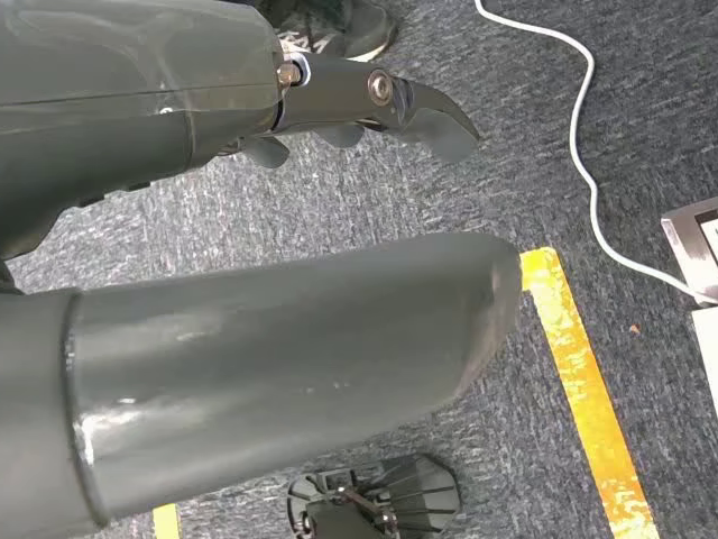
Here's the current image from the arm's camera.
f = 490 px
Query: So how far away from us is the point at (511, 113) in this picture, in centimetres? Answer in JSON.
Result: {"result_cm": 64.8}
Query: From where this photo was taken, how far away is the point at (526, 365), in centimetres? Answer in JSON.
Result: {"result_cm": 58.9}
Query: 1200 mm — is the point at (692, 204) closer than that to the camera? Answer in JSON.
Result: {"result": true}
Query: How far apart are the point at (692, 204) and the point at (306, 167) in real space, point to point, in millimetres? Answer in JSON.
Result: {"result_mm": 497}
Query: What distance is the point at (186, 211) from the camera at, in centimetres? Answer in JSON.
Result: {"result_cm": 79.8}
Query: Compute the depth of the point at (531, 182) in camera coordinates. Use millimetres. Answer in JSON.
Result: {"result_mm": 624}
